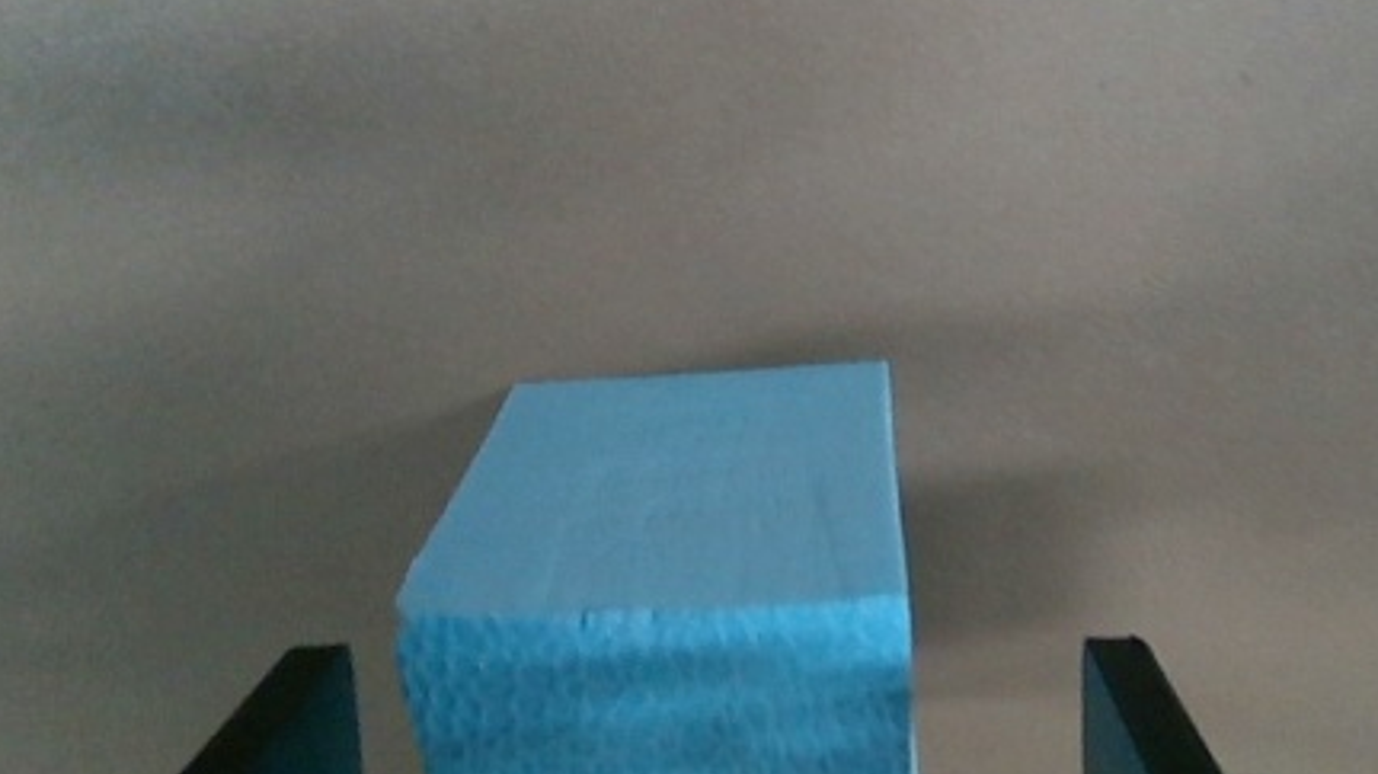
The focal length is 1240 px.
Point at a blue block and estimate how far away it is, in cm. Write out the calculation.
Location: (657, 593)
Edges: (409, 699), (910, 669)
Apparent span = √((910 − 409)² + (699 − 669)²) = 502 px
Actual span ≈ 5.2 cm
Depth = focal length × actual span ÷ apparent span = 1240 × 5.2 ÷ 502 = 12.8 cm
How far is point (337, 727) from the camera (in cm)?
14.3
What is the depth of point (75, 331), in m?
0.186
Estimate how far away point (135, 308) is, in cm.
18.5
